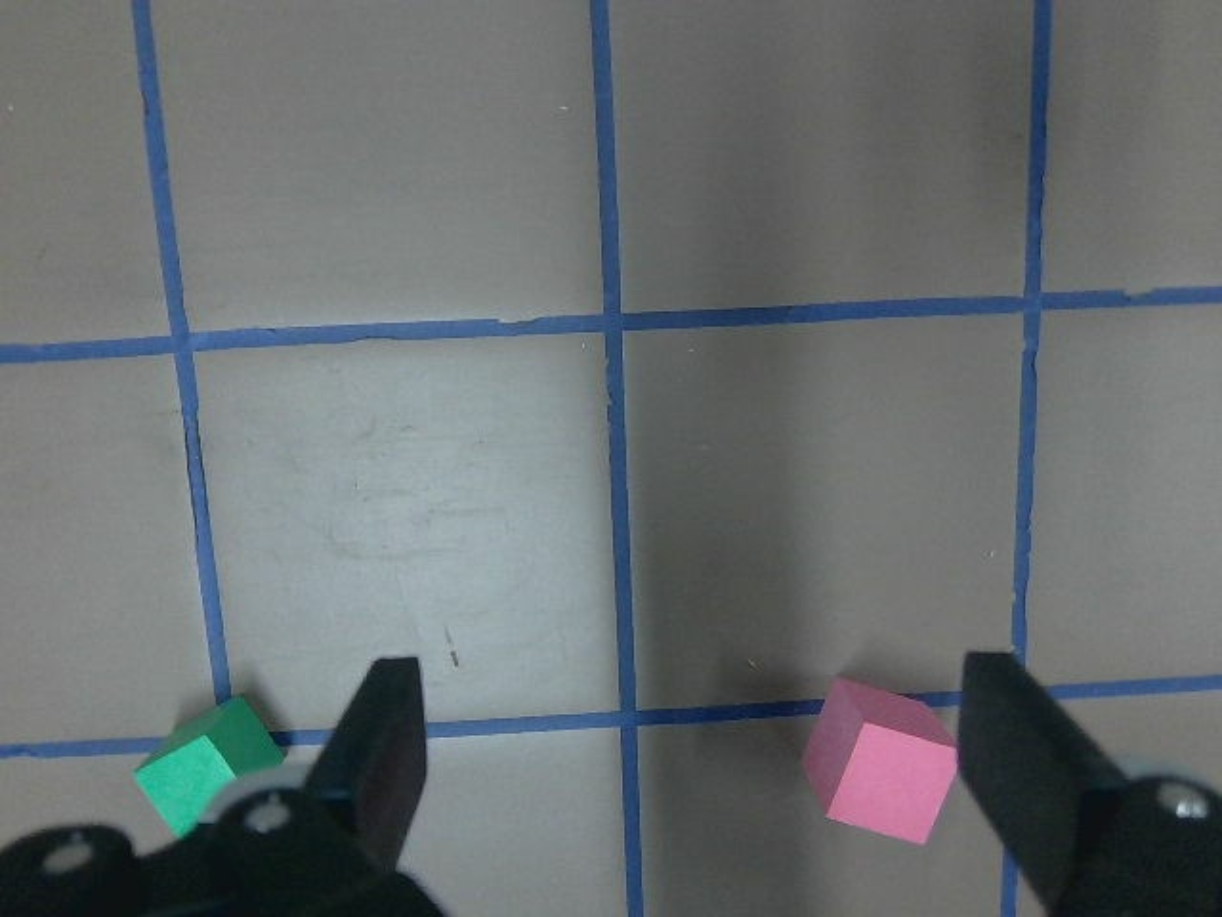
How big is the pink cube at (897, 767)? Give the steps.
Real span ≈ 8.3 cm
Opposite edges: (809, 738), (949, 784)
Span in pixels = √((949 - 809)² + (784 - 738)²) = 147 px
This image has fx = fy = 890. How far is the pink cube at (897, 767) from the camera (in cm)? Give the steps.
Depth = focal length · real span / span in pixels = 890 · 8.3 / 147 = 50.3 cm
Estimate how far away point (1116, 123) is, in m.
0.494
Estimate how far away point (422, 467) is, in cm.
51.4
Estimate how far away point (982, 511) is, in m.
0.530
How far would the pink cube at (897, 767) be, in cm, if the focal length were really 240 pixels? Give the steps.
Depth = focal length · real span / span in pixels = 240 · 8.3 / 147 = 13.6 cm
